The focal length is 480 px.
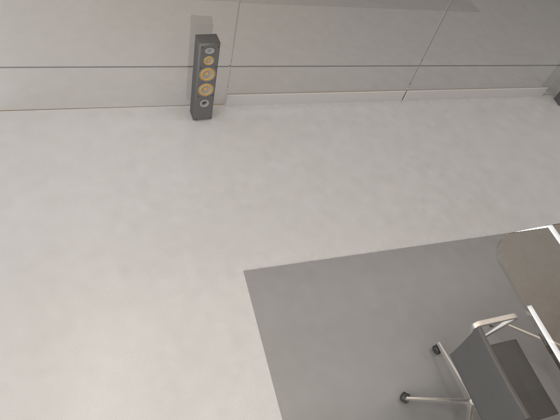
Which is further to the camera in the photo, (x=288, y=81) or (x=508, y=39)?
(x=508, y=39)

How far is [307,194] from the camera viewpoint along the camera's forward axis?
3633 millimetres

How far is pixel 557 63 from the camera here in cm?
479

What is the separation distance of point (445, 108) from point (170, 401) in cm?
362

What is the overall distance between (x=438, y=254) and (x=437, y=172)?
2.80ft

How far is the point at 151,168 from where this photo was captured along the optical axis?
3.49m

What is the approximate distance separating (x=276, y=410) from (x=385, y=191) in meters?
1.90

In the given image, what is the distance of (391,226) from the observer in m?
3.61

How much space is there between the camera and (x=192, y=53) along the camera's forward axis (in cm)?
357

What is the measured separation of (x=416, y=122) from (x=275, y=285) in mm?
2250

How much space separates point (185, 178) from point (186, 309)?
1028 millimetres

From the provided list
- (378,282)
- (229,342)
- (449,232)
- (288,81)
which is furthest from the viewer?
(288,81)

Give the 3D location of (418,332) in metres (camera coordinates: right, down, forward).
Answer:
(0.88, 0.78, 3.10)

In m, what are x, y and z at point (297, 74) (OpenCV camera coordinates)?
(0.15, -1.12, 4.00)

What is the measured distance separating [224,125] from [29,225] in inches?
63.9

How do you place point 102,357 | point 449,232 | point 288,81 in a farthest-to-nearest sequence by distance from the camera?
point 288,81
point 449,232
point 102,357

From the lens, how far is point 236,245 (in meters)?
3.23

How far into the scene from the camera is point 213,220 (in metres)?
3.32

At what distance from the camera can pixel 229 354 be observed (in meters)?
2.77

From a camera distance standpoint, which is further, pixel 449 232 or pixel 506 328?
pixel 449 232

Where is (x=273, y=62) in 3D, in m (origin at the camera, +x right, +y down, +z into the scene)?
(-0.05, -1.16, 3.83)

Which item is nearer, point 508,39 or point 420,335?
point 420,335

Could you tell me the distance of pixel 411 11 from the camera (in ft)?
12.4
